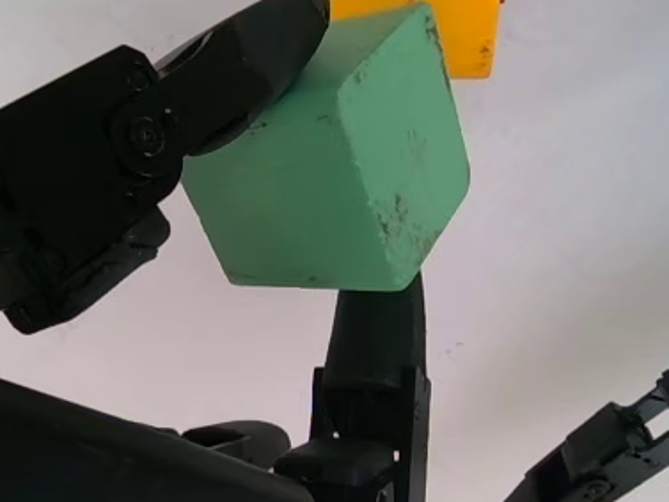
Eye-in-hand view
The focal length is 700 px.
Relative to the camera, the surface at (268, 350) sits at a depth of forty-four centimetres.
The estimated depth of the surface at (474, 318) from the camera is forty centimetres.
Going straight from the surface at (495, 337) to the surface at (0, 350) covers thirty-five centimetres.
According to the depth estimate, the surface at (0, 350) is forty-eight centimetres from the camera.
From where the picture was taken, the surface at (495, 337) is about forty-one centimetres away.
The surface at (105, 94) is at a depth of nine centimetres.
